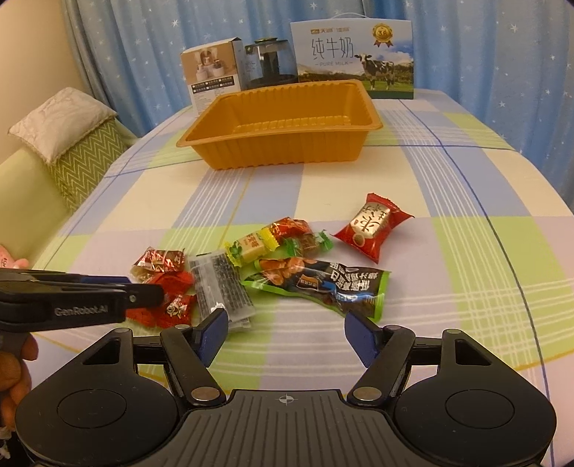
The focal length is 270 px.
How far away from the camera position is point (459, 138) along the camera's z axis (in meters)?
0.391

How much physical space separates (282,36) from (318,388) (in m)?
0.974

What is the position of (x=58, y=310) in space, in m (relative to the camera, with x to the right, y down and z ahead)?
(-0.113, 0.036, 0.098)

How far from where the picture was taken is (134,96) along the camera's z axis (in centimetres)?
116.7

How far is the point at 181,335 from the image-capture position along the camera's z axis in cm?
8.4

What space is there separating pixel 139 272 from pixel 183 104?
113.8cm

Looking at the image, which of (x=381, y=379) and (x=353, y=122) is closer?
(x=381, y=379)

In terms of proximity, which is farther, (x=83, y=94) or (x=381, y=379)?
(x=83, y=94)

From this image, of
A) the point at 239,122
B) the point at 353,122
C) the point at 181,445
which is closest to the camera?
the point at 181,445

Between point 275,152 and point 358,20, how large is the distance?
41.6cm

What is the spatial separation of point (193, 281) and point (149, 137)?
21.45 inches

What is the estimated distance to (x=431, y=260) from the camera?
0.735 ft

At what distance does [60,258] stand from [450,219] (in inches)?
20.58

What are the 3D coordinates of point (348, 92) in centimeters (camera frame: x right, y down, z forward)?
(11.1, -25.5, 44.3)

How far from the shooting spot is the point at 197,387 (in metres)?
0.057

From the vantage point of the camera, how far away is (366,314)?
0.186m

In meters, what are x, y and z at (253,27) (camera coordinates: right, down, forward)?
(-0.114, -0.715, 0.755)

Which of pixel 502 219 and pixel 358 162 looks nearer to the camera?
pixel 502 219

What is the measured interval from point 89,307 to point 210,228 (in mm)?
193

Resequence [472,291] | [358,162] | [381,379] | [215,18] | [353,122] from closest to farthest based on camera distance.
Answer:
[381,379] → [472,291] → [358,162] → [353,122] → [215,18]

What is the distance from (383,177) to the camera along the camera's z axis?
0.329 metres

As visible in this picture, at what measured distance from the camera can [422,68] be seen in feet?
2.121

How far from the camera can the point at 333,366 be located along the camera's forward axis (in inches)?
6.72
